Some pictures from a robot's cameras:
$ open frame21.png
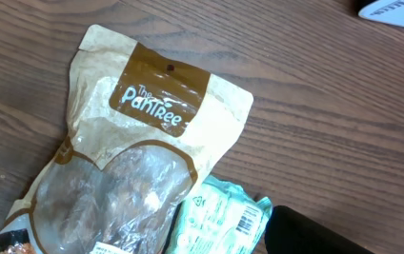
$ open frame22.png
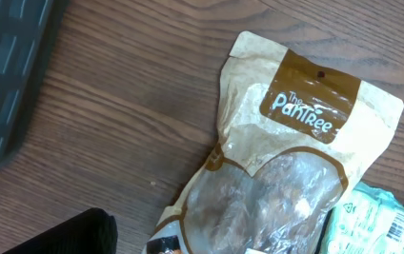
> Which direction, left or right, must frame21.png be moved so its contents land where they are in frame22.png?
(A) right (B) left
(A) right
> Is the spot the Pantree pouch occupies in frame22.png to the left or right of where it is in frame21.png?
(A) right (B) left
(A) right
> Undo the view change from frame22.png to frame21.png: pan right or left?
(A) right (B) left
(B) left
